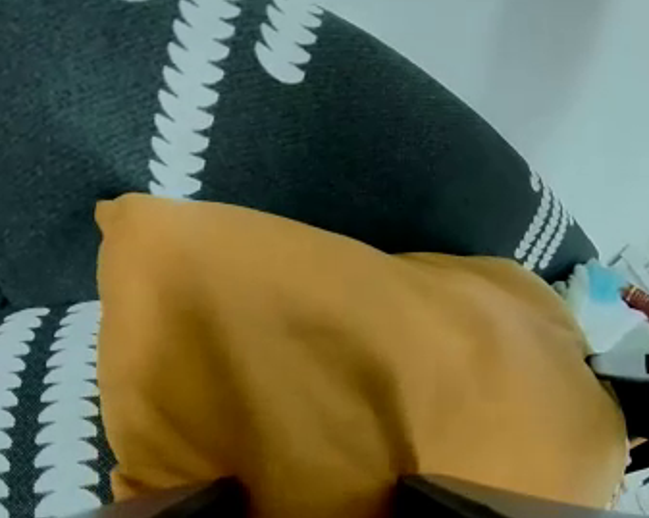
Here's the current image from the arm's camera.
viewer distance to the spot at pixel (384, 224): 13 in
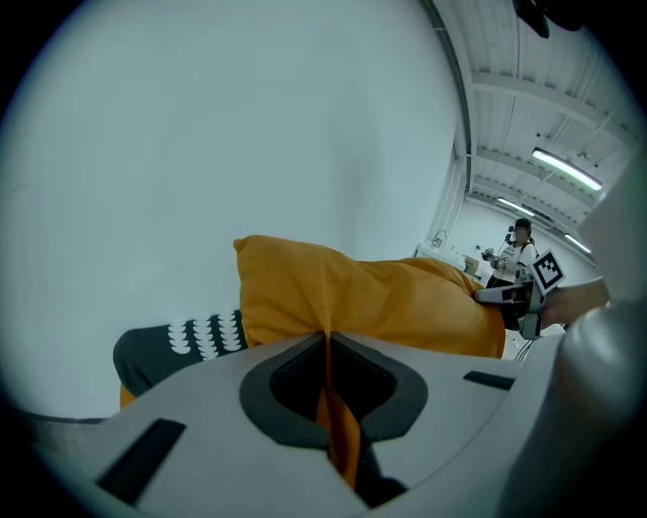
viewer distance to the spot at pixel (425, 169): 32 in
